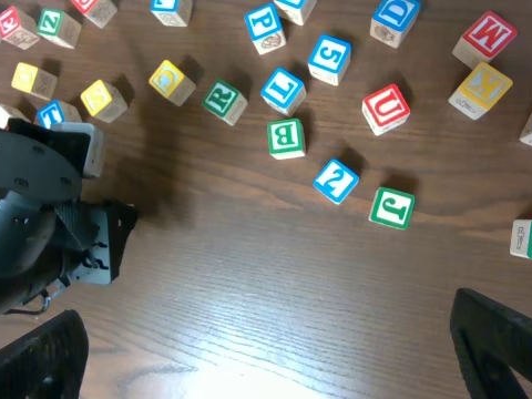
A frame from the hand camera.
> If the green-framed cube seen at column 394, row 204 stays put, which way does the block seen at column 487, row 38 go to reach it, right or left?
Left
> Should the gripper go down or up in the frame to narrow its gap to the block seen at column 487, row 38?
Up
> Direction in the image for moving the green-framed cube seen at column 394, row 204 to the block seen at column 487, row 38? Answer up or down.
Up
